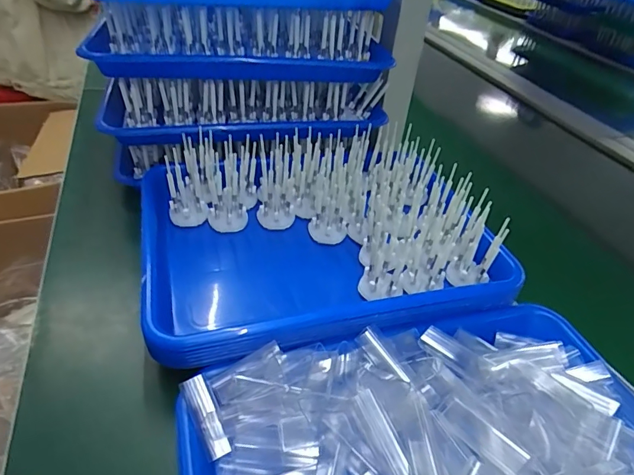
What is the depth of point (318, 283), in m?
0.399
